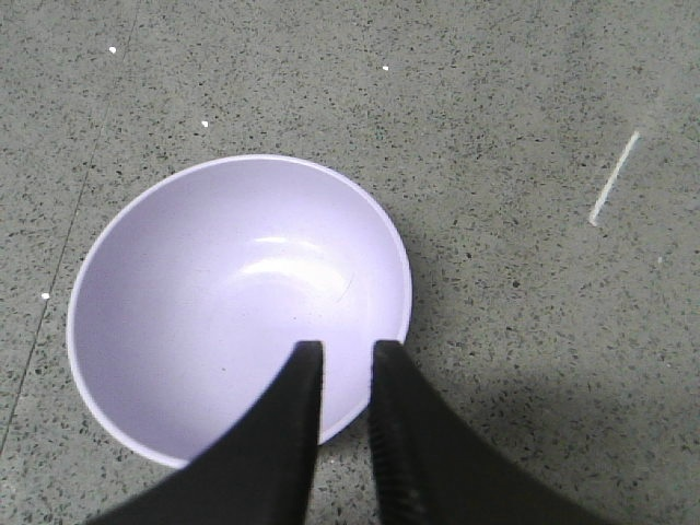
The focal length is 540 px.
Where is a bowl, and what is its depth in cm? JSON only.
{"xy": [248, 256], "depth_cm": 26.6}
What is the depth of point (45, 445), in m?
0.242
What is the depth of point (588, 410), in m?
0.241
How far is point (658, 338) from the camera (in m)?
0.257
